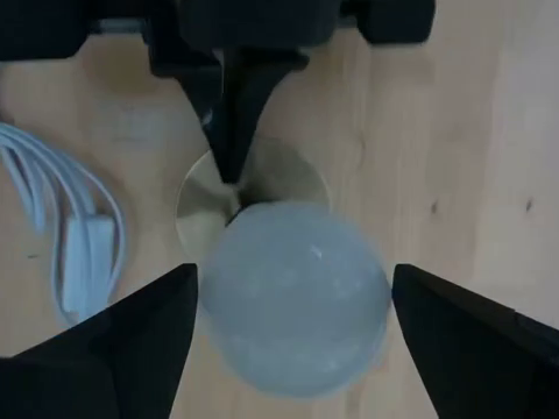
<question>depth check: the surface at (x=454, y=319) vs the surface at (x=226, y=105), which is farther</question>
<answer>The more distant is the surface at (x=226, y=105).</answer>
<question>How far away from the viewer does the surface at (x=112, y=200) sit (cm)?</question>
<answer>I'd say 22.7 centimeters.</answer>
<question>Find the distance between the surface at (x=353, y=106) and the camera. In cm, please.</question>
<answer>I'd estimate 24.3 centimeters.</answer>
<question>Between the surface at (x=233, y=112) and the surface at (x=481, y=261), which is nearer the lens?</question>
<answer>The closer one is the surface at (x=233, y=112).</answer>
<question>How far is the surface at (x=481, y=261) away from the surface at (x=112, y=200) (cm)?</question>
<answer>That's roughly 25.5 centimeters.</answer>
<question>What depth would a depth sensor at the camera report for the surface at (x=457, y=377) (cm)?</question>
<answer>It's about 7.9 centimeters away.</answer>
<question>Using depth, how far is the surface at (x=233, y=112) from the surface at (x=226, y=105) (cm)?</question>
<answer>Around 0.6 centimeters, point to point.</answer>
